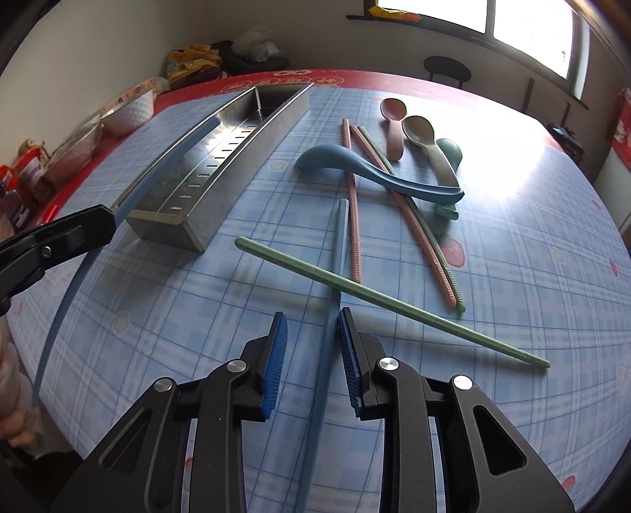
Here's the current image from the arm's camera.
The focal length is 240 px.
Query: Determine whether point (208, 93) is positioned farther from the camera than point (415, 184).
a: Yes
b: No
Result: a
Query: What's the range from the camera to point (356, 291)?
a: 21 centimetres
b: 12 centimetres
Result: b
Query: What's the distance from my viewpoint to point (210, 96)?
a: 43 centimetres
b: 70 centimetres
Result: a
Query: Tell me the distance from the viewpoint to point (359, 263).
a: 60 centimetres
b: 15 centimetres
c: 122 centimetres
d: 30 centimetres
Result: b
